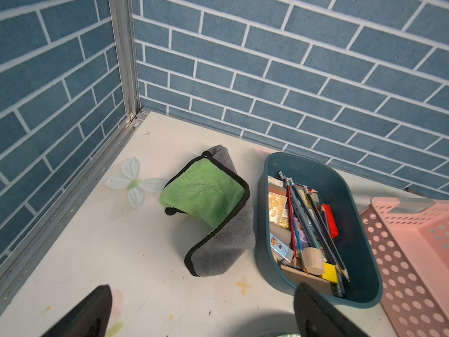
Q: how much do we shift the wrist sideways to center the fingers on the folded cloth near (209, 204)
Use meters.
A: right 0.012 meters
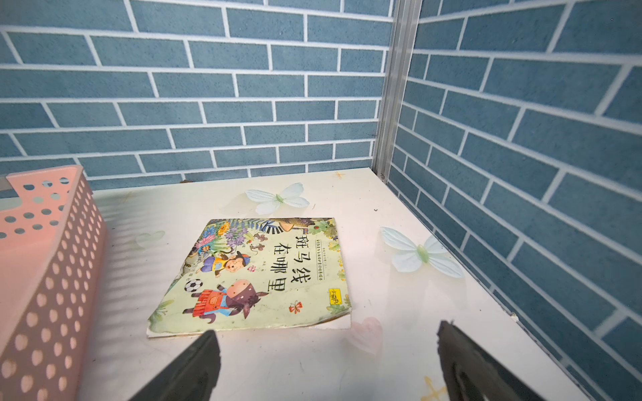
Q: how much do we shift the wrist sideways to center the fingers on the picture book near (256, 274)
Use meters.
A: left 0.079 meters
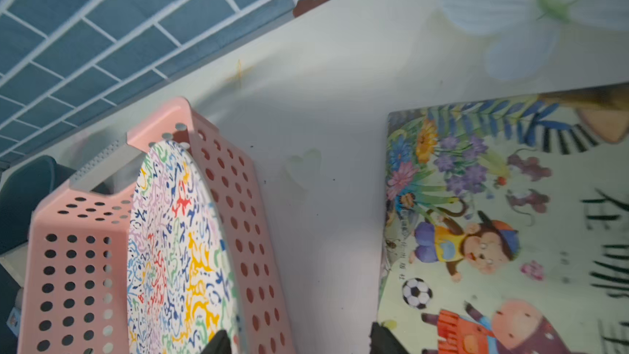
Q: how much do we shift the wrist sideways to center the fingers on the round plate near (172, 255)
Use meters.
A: left 0.087 meters
